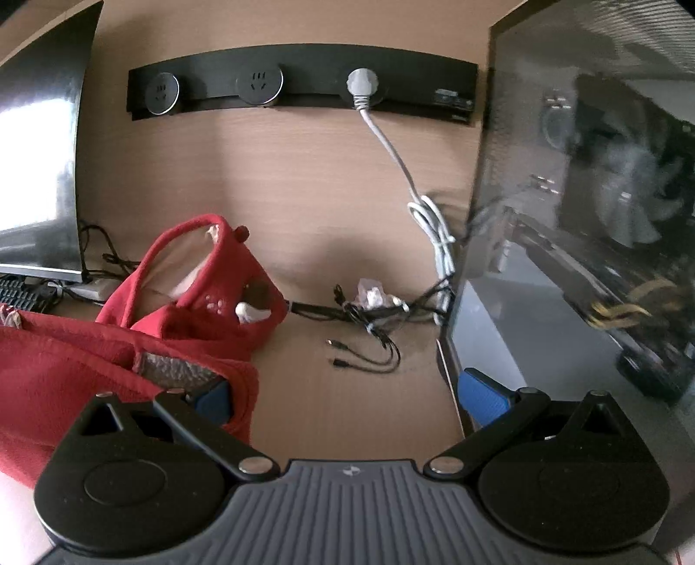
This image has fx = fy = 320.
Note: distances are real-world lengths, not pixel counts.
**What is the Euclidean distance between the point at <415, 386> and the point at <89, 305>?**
They're about 495 mm apart.

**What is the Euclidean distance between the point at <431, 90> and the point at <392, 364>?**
They're about 329 mm apart.

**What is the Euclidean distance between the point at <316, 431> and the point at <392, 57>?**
They're about 412 mm apart.

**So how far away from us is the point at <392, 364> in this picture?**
Depth: 363 mm.

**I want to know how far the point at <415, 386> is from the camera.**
I'd estimate 336 mm.

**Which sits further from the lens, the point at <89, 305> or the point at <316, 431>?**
The point at <89, 305> lies farther out.

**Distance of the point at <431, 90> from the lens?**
330 mm from the camera.

